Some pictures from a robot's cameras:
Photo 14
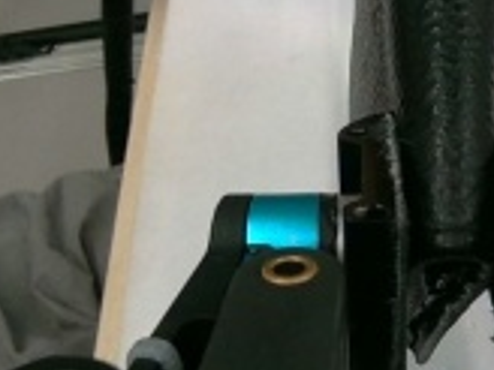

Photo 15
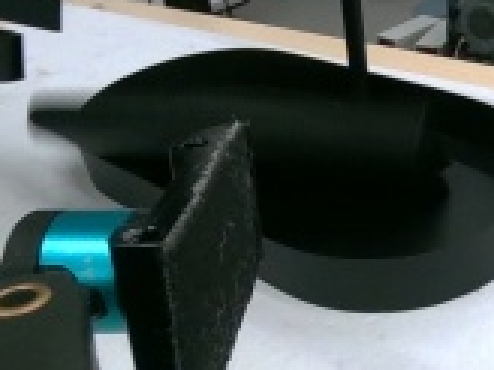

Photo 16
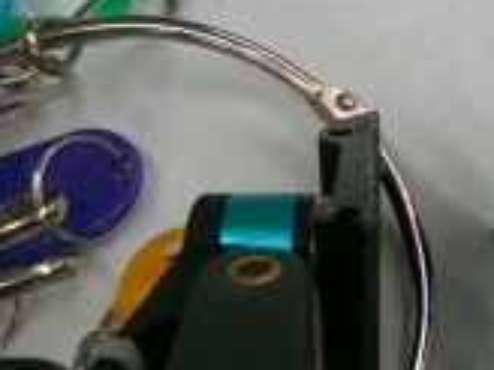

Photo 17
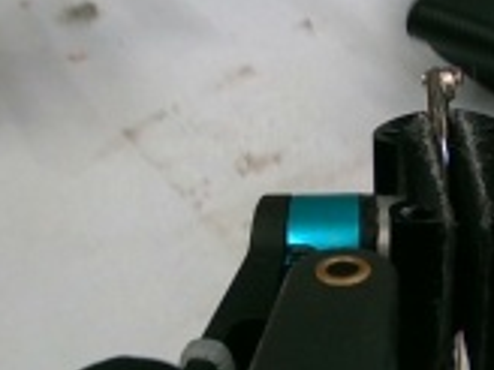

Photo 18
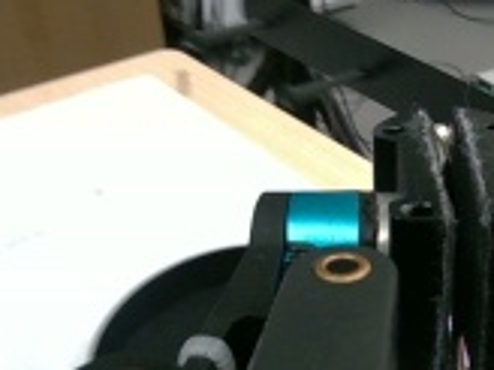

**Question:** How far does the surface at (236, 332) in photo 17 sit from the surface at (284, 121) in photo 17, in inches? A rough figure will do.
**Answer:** 10

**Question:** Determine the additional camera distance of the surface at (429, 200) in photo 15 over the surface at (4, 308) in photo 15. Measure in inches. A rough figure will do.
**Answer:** 10

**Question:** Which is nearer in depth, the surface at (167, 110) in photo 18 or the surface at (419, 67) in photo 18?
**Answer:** surface at (419, 67) in photo 18

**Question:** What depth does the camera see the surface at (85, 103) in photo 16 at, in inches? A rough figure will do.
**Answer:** 5

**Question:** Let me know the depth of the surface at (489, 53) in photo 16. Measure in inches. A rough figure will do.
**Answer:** 5

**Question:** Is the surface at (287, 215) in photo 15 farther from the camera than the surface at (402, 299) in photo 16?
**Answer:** Yep

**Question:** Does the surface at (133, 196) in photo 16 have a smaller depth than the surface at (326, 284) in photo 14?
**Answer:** Nope

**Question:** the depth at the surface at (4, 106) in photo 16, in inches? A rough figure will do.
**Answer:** 5

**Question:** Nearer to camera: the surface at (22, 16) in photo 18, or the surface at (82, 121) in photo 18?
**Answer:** surface at (82, 121) in photo 18

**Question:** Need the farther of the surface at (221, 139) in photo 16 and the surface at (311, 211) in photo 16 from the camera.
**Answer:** surface at (221, 139) in photo 16

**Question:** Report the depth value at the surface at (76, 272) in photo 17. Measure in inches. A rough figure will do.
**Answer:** 11

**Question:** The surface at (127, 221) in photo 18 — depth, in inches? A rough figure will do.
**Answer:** 20

